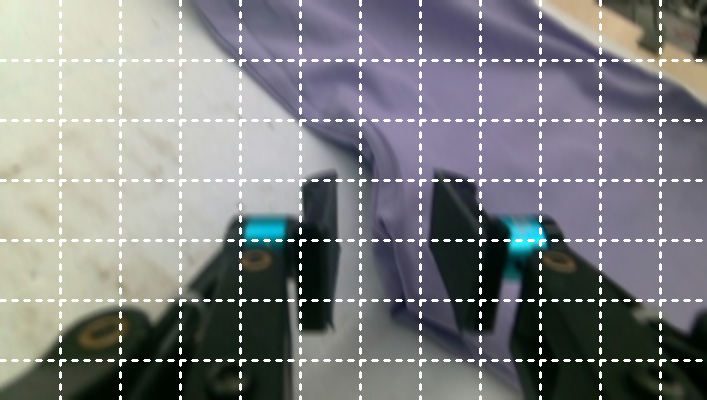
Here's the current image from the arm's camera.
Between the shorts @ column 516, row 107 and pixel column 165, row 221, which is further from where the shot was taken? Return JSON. {"value": "shorts @ column 516, row 107"}
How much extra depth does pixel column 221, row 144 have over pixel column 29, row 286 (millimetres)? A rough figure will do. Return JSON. {"value_mm": 44}
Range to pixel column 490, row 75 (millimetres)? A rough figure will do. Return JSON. {"value_mm": 210}
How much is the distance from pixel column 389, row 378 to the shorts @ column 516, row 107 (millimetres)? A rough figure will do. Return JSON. {"value_mm": 156}
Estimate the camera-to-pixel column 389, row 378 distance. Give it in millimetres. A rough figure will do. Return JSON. {"value_mm": 117}
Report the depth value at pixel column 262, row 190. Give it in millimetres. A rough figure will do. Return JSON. {"value_mm": 146}
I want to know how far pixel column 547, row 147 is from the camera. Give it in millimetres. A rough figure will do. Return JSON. {"value_mm": 186}
